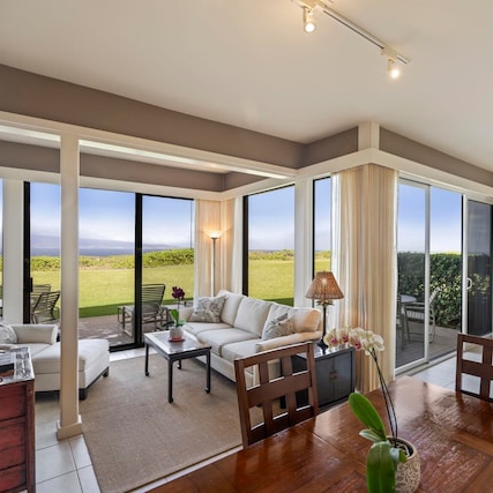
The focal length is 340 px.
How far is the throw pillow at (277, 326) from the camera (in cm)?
363.9
